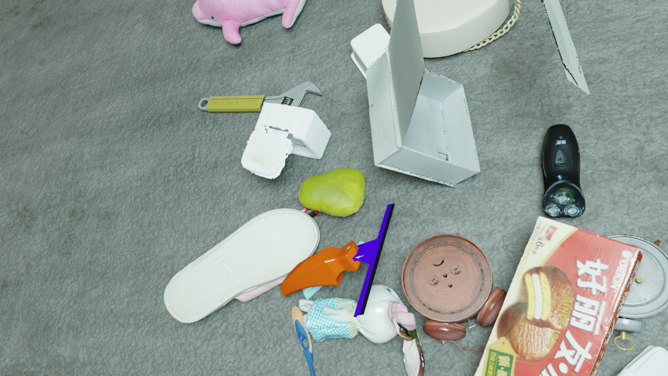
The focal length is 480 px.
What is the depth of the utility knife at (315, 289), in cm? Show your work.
Opposite edges: (303, 295), (364, 242)
Physical size across the line of sight ≈ 12.7 cm
Apparent size = √((364 − 303)² + (295 − 242)²) = 81 px
Depth = focal length × physical size / apparent size = 480 × 12.7 / 81 = 75.3 cm
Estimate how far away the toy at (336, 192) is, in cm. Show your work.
Opposite edges: (298, 193), (365, 193)
Physical size across the line of sight ≈ 10.8 cm
Apparent size = 365 − 298 = 67 px
Depth = focal length × physical size / apparent size = 480 × 10.8 / 67 = 77.4 cm
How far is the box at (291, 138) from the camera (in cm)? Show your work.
Opposite edges: (301, 107), (272, 179)
Physical size across the line of sight ≈ 13.1 cm
Apparent size = √((301 − 272)² + (179 − 107)²) = 78 px
Depth = focal length × physical size / apparent size = 480 × 13.1 / 78 = 80.6 cm
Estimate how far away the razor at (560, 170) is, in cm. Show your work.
Opposite edges: (561, 124), (564, 217)
Physical size across the line of sight ≈ 13.0 cm
Apparent size = √((564 − 561)² + (217 − 124)²) = 93 px
Depth = focal length × physical size / apparent size = 480 × 13.0 / 93 = 67.1 cm
